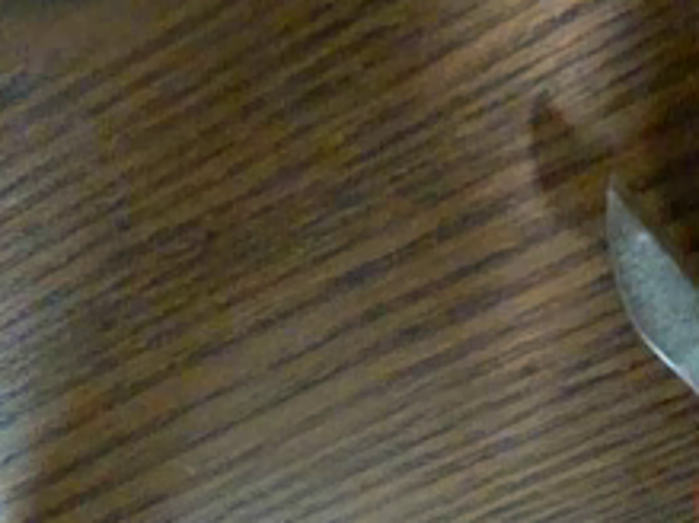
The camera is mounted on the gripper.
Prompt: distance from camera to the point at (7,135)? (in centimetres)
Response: It's roughly 8.1 cm from the lens.

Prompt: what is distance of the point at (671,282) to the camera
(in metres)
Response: About 0.067 m.

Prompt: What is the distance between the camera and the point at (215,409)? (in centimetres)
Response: 8.8 cm.

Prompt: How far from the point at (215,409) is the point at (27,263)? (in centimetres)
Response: Looks like 1.8 cm.

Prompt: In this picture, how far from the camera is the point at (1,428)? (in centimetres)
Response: The point at (1,428) sits about 9.2 cm away.

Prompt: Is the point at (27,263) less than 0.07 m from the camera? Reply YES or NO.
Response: NO

